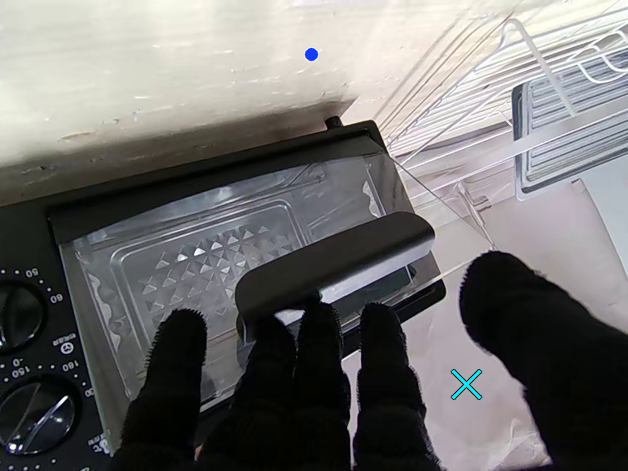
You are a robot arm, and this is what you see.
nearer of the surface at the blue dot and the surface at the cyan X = surface at the blue dot
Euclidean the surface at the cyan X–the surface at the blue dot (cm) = 64.9
